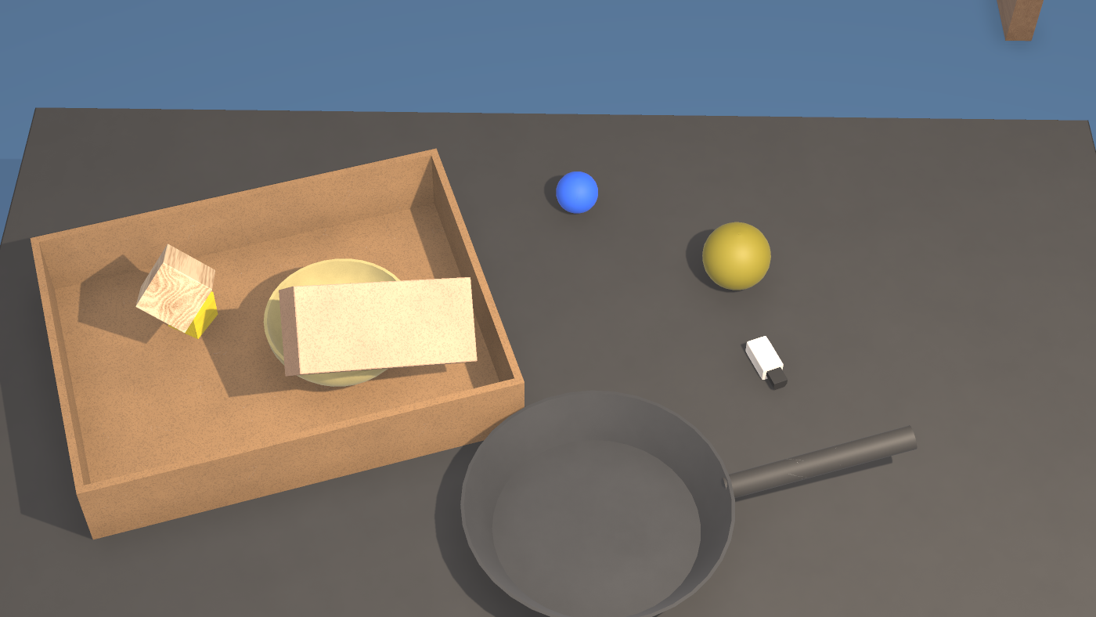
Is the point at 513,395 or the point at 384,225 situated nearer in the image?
the point at 513,395

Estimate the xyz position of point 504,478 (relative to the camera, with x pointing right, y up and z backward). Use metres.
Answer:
(-0.039, -0.153, -1.632)

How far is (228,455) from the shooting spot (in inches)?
61.64

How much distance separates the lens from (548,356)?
5.670 feet

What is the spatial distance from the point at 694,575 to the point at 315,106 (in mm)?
1779

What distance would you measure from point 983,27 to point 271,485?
6.837 feet

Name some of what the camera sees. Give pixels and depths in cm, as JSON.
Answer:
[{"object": "pan", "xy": [617, 503], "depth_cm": 162.2}, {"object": "plug", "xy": [766, 362], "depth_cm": 170.7}]

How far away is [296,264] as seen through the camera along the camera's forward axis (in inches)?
70.55

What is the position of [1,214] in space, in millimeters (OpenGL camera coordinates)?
(-905, 155, -2990)

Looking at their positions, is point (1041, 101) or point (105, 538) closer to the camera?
point (105, 538)

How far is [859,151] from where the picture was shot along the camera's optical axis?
6.227 feet

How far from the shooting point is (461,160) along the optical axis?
1.88 m

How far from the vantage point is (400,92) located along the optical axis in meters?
3.18

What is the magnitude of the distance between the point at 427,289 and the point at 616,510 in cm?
26.2

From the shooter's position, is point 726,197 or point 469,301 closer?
point 469,301

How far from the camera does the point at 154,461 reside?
1647 millimetres

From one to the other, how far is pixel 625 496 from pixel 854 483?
0.21 m

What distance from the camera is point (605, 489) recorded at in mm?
1631
